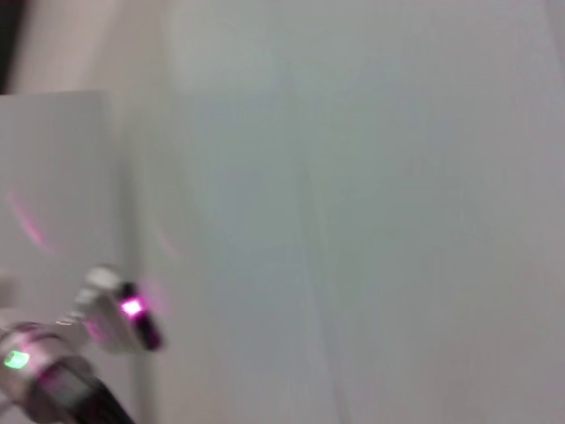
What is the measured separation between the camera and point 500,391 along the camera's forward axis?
517 mm

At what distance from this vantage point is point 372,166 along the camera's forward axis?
630mm

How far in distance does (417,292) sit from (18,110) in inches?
44.04

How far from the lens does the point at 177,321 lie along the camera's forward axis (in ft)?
3.649

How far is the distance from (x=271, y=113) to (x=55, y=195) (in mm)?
739

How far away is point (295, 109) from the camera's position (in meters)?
0.745

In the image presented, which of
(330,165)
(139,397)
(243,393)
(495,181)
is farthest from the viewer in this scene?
(139,397)

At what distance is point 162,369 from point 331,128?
75.6 cm

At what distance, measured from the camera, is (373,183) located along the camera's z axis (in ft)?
2.068

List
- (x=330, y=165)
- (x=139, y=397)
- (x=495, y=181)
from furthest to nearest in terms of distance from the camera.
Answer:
(x=139, y=397)
(x=330, y=165)
(x=495, y=181)

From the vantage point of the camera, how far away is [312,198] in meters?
0.726

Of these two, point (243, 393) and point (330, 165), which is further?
point (243, 393)

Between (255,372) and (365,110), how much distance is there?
1.513 feet

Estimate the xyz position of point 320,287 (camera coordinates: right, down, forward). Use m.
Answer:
(0.043, 0.100, 0.721)

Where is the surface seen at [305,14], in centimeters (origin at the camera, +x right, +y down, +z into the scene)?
(2.2, -26.5, 71.4)

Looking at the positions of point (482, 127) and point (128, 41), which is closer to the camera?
point (482, 127)

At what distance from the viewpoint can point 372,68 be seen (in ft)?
2.038

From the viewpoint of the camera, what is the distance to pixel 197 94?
0.991m

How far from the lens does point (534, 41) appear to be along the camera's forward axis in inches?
18.17

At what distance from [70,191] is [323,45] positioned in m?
0.865

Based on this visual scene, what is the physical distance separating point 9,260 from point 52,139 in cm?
31.2

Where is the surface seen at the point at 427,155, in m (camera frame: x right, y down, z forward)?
(0.147, -0.062, 0.566)

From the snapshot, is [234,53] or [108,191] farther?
[108,191]
